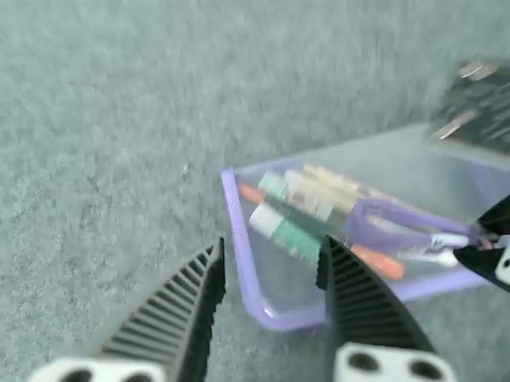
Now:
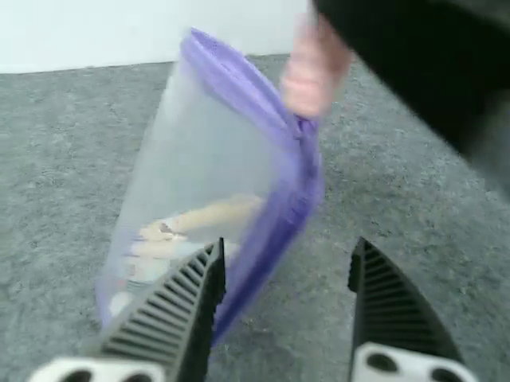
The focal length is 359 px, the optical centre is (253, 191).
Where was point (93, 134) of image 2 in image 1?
[160, 20]
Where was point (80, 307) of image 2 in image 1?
[162, 201]
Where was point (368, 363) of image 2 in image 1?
on the gripper
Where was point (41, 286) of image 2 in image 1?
[124, 180]
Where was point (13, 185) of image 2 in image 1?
[87, 78]
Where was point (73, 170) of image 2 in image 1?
[144, 62]
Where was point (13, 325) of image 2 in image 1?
[103, 216]
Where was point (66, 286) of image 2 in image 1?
[148, 180]
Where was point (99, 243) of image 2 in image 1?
[175, 139]
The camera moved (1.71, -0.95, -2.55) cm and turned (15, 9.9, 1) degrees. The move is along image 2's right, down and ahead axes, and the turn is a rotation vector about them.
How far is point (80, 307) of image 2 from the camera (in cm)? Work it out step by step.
Match in image 1: (162, 201)
Lens distortion: small
Corrected for the turn = (162, 201) rotated by (-15, -9.9, -1) degrees = (87, 304)
Parallax in x = 87 − 80 = 7 px, too small to triangulate
Depth by eye ≈ 29.0 cm
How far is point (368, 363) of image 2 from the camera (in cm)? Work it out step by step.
Match in image 1: it moves with the camera, so can't triangulate
Depth by eye ≈ 7.4 cm
